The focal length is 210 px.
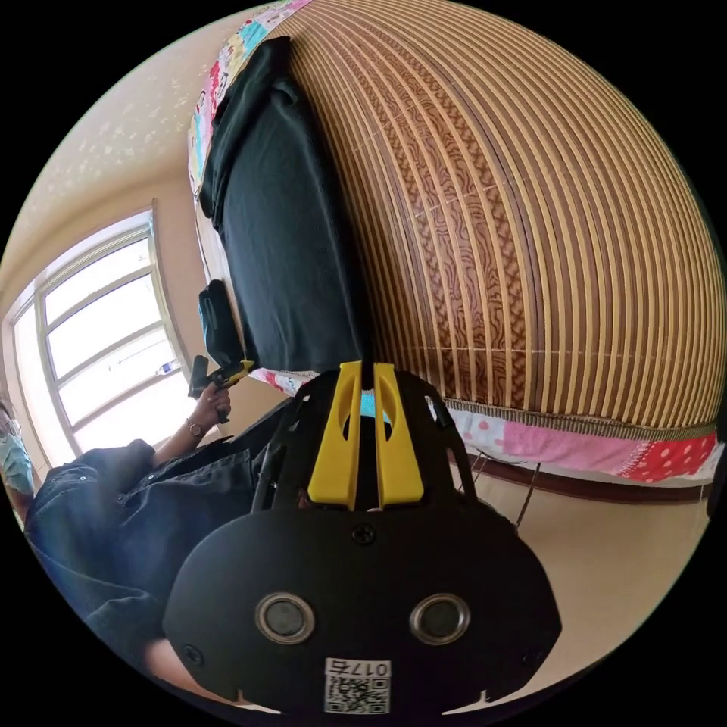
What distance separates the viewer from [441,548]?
40 mm

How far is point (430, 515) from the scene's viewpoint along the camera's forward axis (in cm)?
4.8

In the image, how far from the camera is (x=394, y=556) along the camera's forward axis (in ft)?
0.13

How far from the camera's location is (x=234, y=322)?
73.0 centimetres

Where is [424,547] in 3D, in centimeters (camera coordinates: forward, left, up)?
(4.1, -1.5, -4.4)

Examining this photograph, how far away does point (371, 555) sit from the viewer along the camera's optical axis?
40mm

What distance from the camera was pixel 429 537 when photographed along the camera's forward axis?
0.141ft

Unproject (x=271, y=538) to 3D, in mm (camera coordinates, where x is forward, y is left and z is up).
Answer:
(42, 24, -43)

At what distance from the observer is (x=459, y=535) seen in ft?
0.14

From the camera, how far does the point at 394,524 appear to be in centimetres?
4.6

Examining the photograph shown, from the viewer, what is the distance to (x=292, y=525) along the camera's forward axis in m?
0.04
